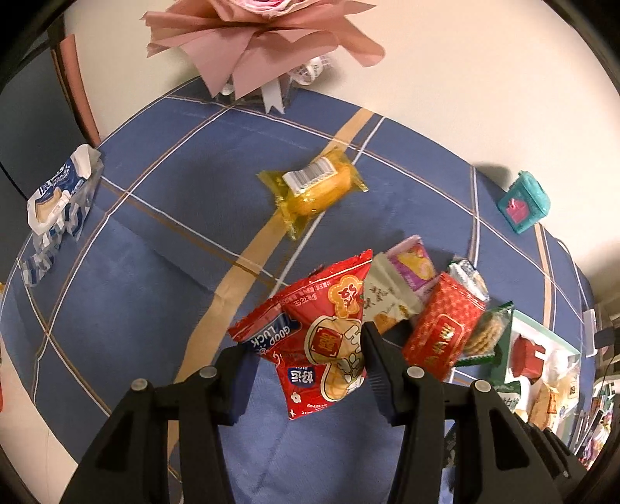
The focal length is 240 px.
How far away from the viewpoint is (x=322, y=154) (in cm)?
28.9

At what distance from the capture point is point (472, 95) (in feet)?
0.830

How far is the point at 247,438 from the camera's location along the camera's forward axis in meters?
0.152

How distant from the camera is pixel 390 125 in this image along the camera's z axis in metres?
0.354

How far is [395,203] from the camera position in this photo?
0.882 feet

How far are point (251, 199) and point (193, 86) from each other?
0.384 meters

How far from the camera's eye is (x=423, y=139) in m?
0.352

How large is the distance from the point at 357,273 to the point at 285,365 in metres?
0.053

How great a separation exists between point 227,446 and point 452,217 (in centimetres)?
36.0

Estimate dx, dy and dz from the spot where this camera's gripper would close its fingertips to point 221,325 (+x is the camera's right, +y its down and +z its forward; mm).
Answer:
(-74, 15, 58)

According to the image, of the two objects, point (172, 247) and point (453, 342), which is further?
point (172, 247)

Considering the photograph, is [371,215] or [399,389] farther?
[371,215]

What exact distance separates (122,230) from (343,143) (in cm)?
31.2

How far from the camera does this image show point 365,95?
0.351 metres

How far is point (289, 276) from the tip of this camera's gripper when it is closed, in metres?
0.090

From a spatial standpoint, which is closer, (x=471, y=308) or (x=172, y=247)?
(x=471, y=308)

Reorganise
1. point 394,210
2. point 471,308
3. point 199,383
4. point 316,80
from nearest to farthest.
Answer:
point 199,383 → point 471,308 → point 394,210 → point 316,80

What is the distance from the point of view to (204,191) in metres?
0.244

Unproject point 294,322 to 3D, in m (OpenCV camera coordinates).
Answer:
(-0.006, 0.023, 0.095)

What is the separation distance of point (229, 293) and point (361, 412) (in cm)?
15.5

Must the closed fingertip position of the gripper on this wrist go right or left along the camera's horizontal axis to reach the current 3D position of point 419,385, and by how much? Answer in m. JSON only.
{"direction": "right", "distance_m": 0.036}

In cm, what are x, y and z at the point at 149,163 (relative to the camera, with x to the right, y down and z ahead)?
(-22.4, -14.4, 25.6)

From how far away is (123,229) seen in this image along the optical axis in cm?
21.1

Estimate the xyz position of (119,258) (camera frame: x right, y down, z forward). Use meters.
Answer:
(-0.205, -0.009, 0.197)

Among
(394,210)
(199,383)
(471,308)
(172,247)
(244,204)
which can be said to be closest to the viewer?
(199,383)

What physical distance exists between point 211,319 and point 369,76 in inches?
17.67

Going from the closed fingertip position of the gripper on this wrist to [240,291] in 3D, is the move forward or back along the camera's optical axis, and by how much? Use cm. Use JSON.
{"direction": "forward", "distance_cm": 7.2}
